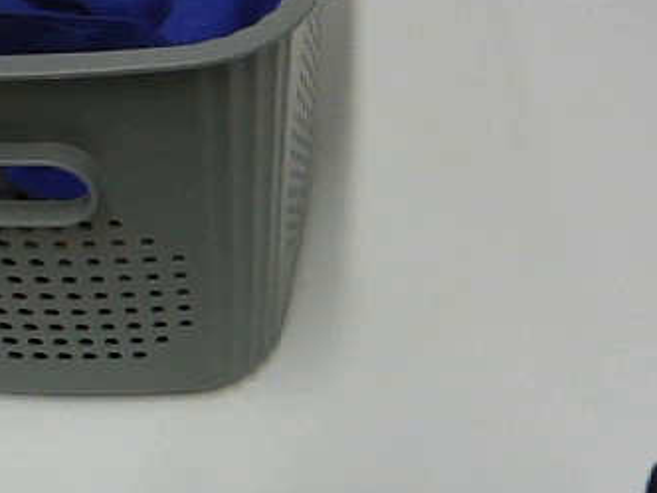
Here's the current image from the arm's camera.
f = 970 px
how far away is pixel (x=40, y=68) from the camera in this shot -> 27.1 cm
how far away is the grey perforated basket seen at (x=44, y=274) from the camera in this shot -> 34.9 cm
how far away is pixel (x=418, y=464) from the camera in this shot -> 40.6 cm
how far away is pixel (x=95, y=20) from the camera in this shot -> 41.8 cm
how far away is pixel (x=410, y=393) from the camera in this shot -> 43.1 cm
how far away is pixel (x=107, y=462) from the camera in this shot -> 40.0 cm
